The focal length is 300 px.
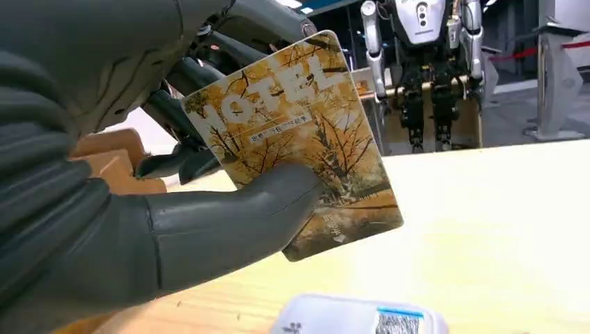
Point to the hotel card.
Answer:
(299, 136)

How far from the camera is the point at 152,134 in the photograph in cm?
63.4
